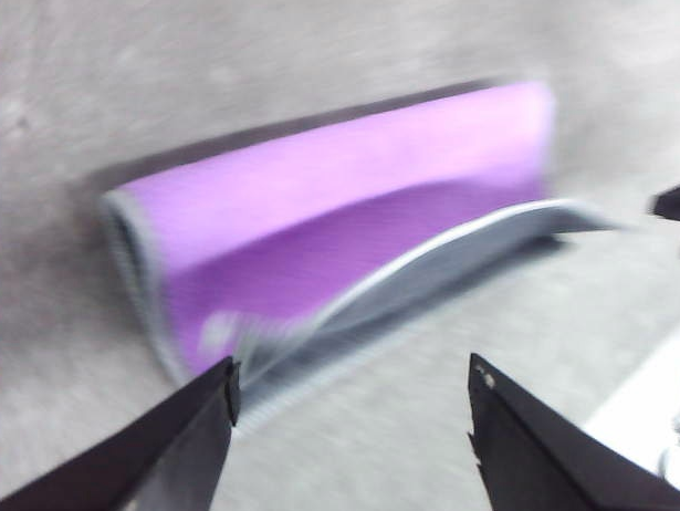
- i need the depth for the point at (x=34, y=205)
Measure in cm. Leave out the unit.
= 16.5
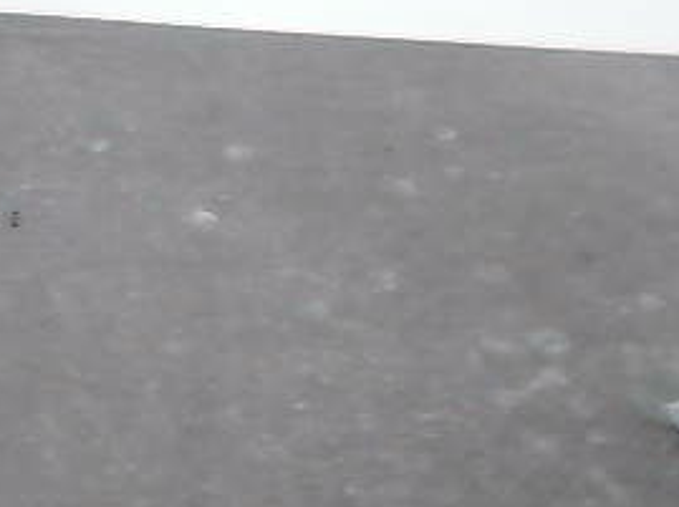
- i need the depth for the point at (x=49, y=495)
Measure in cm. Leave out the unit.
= 31.2
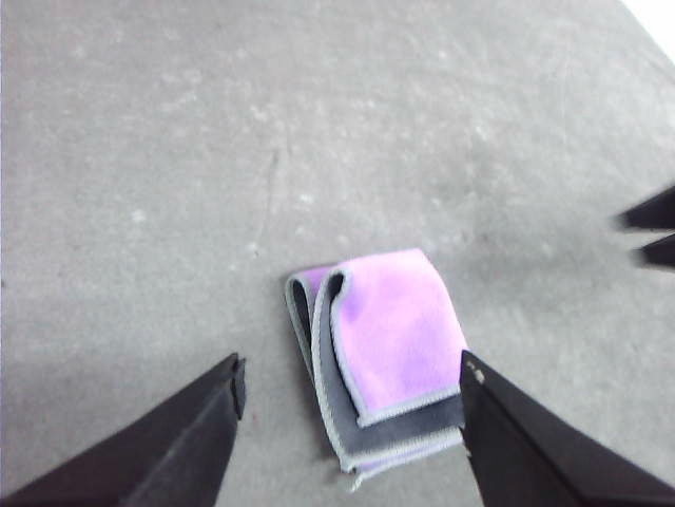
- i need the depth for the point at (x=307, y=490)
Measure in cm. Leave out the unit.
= 27.8
